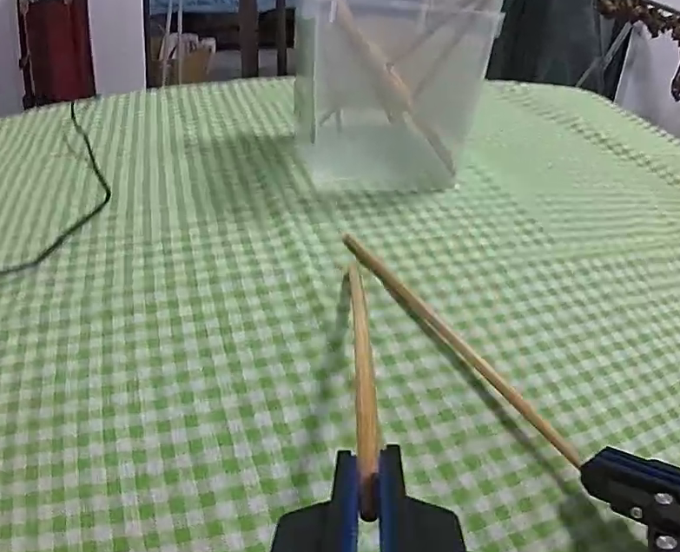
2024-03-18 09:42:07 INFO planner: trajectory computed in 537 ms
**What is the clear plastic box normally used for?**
Storing things

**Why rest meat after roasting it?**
Resting lets the juices settle back into the meat so it stays moist when cut.

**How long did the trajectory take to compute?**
The trajectory took 537 ms to compute.

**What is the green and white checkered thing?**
A tablecloth

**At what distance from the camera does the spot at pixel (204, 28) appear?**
2.758 m.

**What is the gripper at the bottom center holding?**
It is holding a thin wooden stick.

